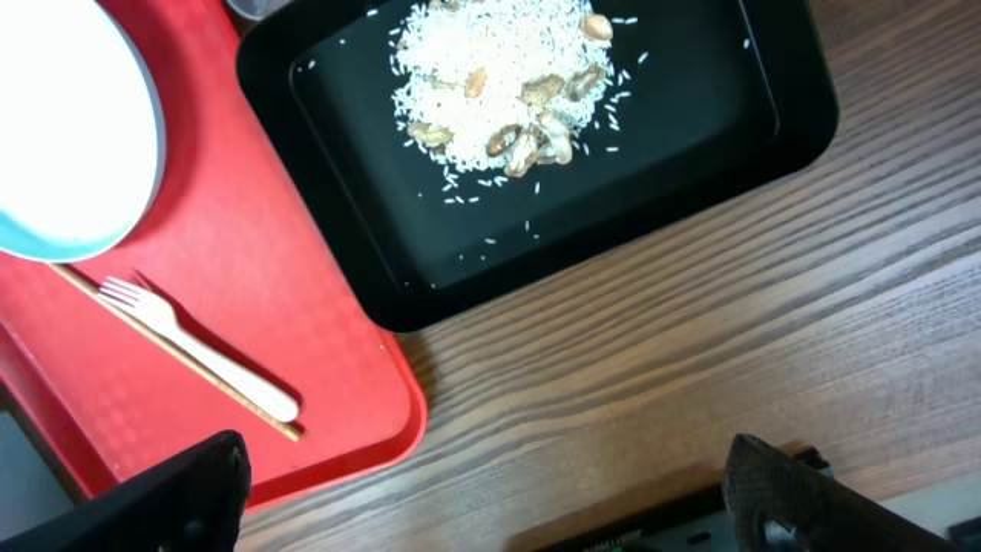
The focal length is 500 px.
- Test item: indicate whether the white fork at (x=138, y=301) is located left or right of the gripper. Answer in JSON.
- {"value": "left"}
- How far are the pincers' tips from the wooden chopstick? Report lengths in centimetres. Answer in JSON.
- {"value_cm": 38.1}
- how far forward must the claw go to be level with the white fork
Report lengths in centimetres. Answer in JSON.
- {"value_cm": 23.5}
